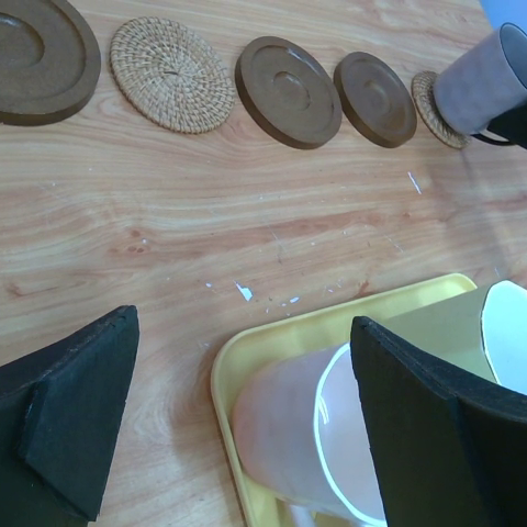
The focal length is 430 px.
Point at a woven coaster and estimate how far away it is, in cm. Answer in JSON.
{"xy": [168, 71], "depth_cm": 32.1}
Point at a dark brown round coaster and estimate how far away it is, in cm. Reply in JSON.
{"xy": [12, 60], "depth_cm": 26.0}
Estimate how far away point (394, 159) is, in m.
0.44
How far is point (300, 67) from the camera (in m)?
0.40
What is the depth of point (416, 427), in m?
0.09
